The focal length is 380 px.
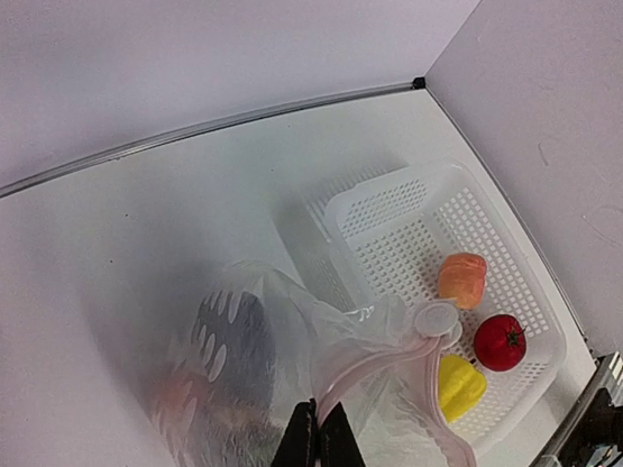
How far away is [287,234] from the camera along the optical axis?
513 millimetres

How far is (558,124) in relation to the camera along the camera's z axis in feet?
1.895

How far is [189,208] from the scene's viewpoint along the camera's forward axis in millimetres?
483

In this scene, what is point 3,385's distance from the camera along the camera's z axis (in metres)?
0.314

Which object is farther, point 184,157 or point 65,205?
point 184,157

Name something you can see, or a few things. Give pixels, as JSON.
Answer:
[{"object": "zipper", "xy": [374, 353]}]

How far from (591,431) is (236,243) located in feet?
2.242

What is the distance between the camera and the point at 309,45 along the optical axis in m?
0.528

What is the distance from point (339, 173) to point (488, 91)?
37.8cm

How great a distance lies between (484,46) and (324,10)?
0.370 meters

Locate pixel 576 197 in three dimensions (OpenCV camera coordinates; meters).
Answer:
(0.497, -0.065, 0.596)

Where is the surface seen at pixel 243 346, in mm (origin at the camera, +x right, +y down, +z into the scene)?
(-78, 129, 419)

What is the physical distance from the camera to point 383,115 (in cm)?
68.1

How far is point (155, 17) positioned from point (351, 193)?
305 millimetres

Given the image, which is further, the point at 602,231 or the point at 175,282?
the point at 602,231

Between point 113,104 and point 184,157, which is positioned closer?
point 113,104

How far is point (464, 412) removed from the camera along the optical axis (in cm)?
41.1

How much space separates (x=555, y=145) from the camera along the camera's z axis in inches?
23.58
